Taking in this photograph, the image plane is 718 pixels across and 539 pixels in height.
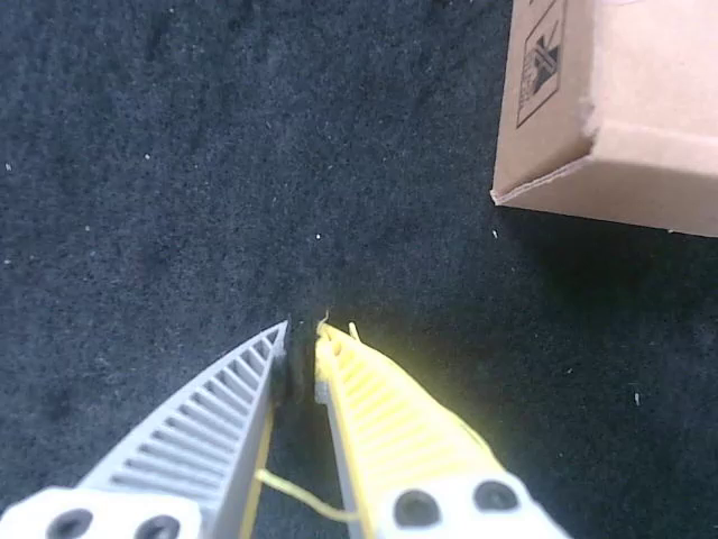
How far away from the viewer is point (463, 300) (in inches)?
5.42

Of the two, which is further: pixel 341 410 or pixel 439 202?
pixel 439 202

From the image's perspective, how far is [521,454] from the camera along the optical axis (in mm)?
131

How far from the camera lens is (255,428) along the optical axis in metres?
0.097

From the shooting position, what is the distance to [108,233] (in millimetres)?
136

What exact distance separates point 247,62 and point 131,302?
72 mm

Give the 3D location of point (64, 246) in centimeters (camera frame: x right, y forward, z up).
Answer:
(-7.5, 13.6, 0.4)

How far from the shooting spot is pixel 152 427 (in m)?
0.090

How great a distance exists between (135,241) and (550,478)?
124 mm

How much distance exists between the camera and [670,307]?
14.0 cm

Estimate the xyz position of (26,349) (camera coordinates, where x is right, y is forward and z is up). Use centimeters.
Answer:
(-8.3, 13.4, -2.3)

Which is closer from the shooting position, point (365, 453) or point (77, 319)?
point (365, 453)

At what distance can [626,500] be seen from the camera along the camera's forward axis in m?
0.133

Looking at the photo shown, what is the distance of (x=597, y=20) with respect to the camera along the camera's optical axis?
89 mm

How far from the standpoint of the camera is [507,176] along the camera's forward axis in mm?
128

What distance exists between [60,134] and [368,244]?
3.47 inches

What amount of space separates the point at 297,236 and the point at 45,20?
8.9 centimetres

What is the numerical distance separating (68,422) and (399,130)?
11.7 centimetres

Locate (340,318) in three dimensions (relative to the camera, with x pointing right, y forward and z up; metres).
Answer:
(-0.002, 0.136, -0.015)

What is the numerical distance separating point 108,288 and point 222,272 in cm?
3.0

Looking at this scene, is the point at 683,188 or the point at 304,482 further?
the point at 304,482
